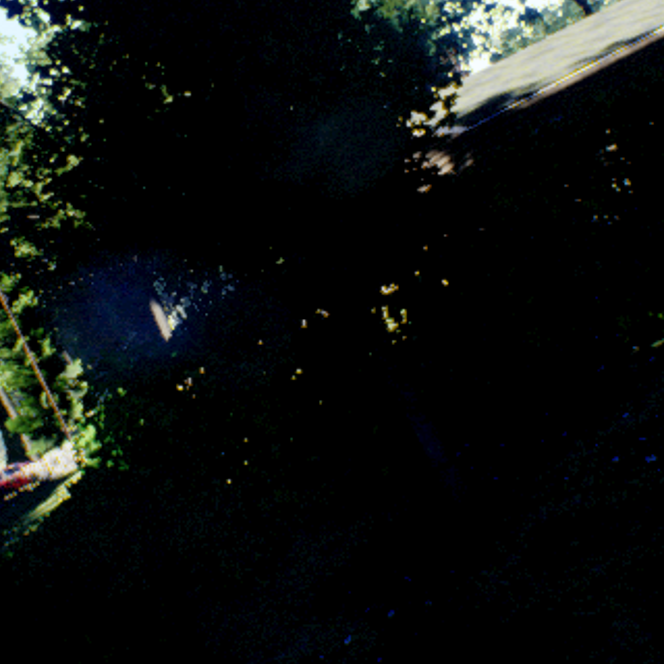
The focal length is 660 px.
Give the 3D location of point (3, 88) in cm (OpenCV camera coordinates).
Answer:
(-1549, -1136, 2838)

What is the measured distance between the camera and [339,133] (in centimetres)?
616

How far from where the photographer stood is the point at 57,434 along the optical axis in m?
53.1

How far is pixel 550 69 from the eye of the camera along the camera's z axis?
799 inches

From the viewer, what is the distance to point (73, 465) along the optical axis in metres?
35.4

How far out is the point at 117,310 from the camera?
234 ft

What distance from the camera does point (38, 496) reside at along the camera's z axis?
1208 inches

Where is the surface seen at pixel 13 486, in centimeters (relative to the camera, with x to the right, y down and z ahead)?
(-1631, 778, 3391)

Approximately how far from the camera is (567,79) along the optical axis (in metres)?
20.4

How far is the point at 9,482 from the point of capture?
3385 centimetres

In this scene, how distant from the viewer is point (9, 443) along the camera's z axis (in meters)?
65.8
